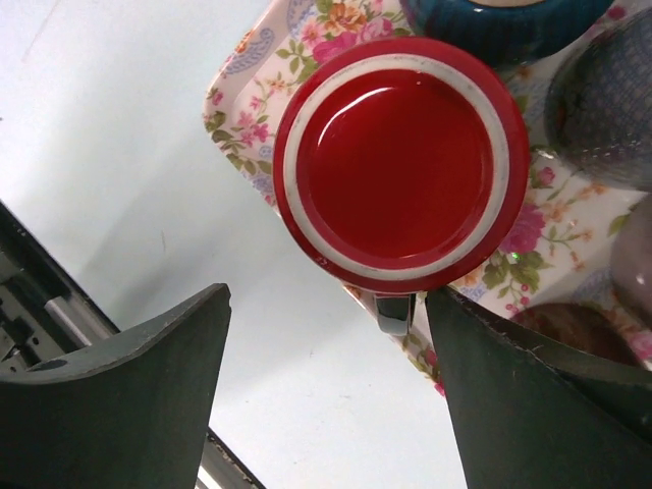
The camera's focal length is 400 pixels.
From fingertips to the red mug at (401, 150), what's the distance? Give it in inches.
Roughly 2.3 inches.
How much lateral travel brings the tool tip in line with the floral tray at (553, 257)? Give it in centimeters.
Approximately 11.2 centimeters to the right.
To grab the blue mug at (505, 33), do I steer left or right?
Right, as far as I can tell.
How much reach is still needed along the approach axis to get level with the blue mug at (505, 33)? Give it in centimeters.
5.9 centimeters or so.
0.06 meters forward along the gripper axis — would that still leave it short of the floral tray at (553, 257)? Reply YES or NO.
NO.
